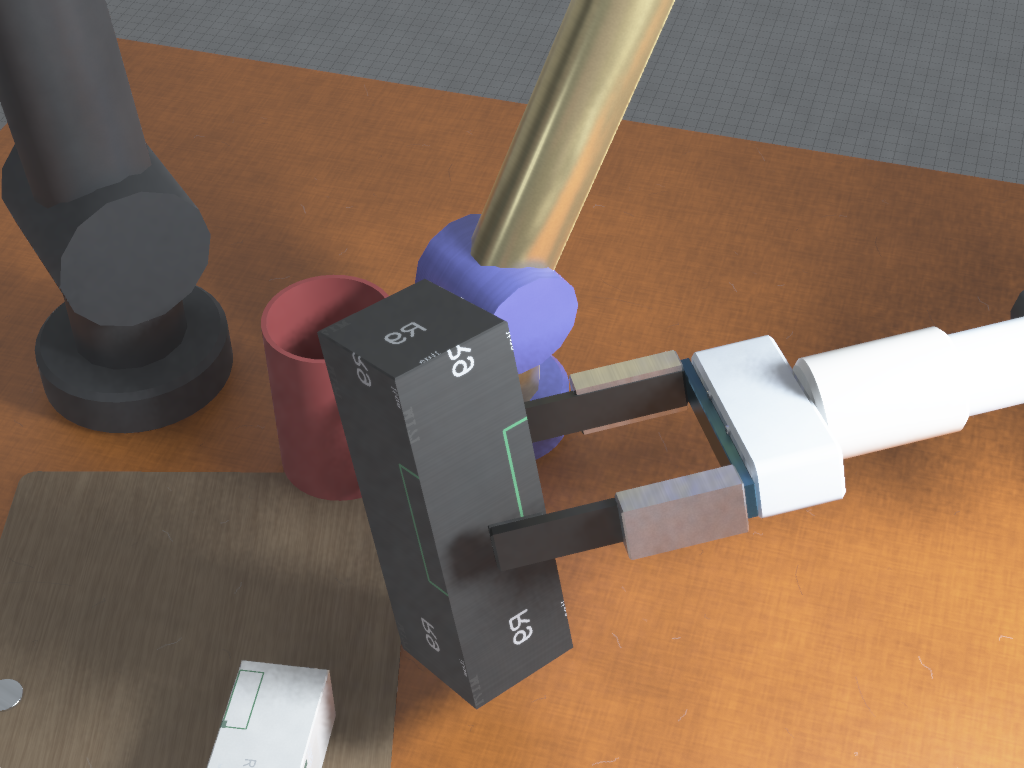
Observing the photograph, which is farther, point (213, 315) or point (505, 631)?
point (213, 315)

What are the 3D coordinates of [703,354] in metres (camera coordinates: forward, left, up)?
(0.871, -0.099, 0.015)

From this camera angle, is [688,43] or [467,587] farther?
[688,43]

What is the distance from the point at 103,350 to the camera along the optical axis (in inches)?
41.16

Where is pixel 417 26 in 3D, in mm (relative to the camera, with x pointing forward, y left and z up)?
(2678, 151, 571)

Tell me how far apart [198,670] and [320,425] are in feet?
0.51

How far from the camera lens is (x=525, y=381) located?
1.01 m

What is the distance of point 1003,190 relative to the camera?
4.052 ft

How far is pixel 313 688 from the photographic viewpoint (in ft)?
2.83

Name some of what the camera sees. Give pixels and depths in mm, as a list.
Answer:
- box (447, 484): 778 mm

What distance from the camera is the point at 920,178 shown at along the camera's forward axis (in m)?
1.25

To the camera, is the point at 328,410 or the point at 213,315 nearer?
the point at 328,410

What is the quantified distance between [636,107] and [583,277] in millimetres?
1384

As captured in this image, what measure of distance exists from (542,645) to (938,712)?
0.22m

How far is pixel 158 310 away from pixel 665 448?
1.059ft

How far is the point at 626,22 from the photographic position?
0.89 metres

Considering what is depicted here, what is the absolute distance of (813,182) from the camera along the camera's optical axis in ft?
4.09

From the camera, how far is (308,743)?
2.754 feet
